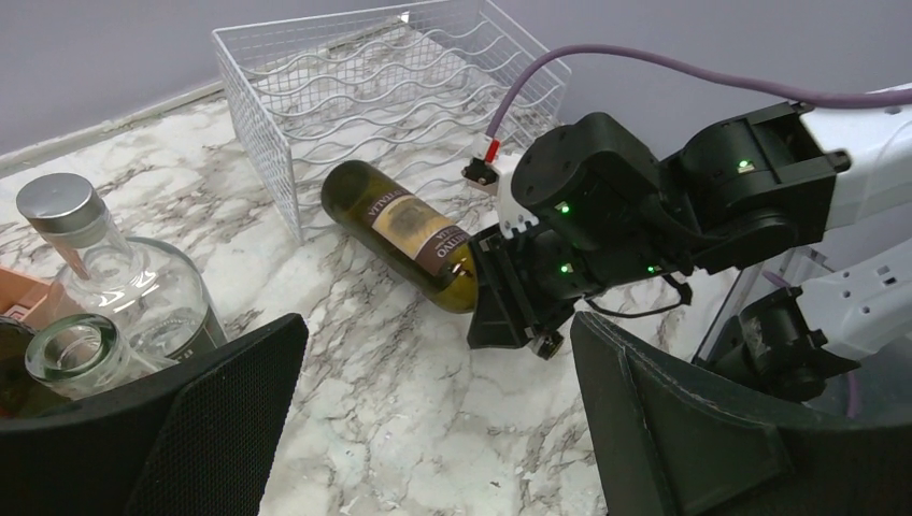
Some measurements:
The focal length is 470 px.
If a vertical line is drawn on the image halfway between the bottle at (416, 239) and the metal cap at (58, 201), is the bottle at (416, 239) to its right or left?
right
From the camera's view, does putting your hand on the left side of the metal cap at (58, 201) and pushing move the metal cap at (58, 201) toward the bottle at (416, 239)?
yes
